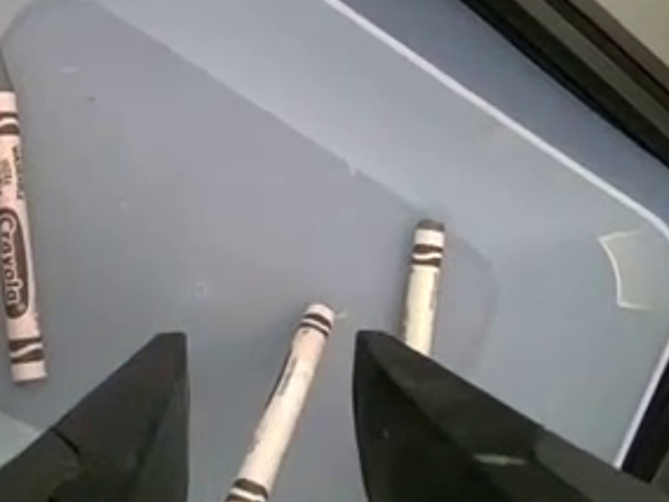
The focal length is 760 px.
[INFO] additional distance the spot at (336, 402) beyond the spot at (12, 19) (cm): 3.2
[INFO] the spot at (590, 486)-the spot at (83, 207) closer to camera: spot at (590, 486)
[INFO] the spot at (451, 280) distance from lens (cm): 24.0
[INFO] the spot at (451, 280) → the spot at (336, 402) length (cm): 5.1
